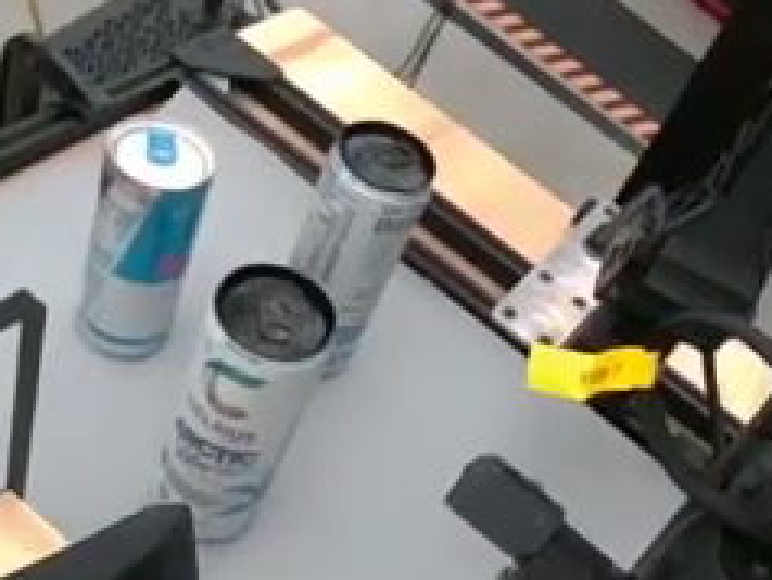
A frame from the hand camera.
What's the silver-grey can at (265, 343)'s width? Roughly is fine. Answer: approx. 5 cm
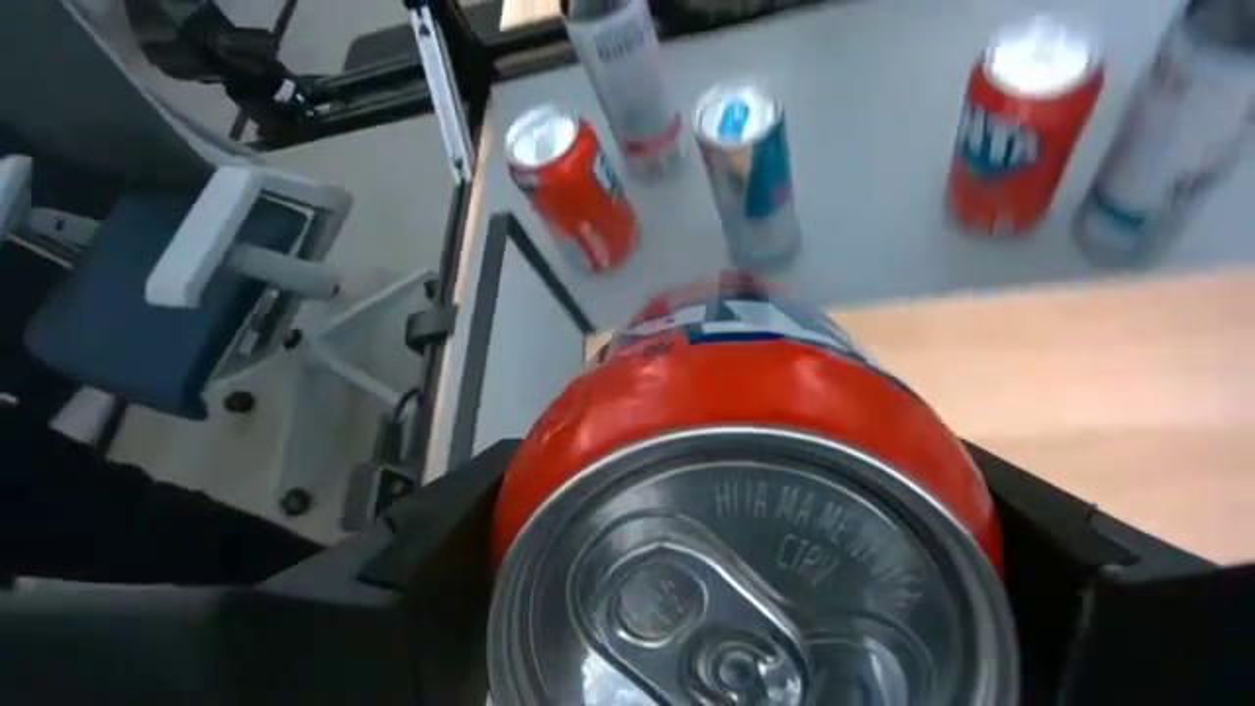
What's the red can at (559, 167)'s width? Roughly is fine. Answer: approx. 6 cm
